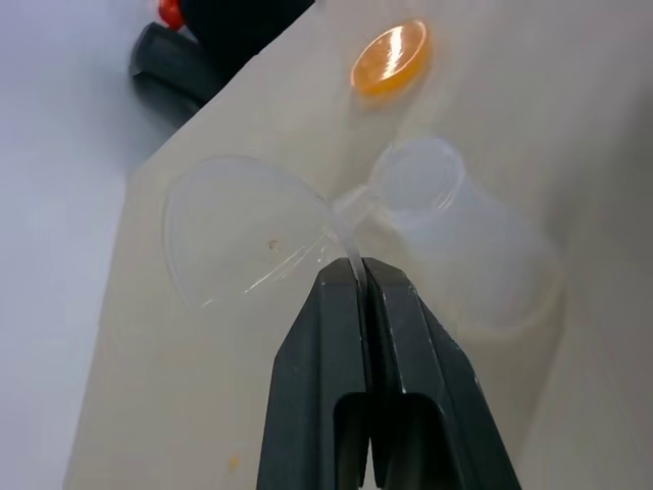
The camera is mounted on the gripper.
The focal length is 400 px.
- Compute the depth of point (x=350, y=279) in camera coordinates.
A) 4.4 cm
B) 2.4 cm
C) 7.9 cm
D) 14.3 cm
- C)
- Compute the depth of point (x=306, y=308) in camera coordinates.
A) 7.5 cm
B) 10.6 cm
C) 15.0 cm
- A)
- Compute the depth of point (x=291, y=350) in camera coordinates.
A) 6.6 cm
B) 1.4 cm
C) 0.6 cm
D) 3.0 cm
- A)
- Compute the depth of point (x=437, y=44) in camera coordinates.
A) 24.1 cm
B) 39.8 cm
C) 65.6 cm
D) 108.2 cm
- B)
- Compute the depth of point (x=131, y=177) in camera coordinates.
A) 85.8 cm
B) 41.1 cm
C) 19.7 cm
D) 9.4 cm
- A)
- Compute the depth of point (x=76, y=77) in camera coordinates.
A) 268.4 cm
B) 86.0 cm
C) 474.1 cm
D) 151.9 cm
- B)
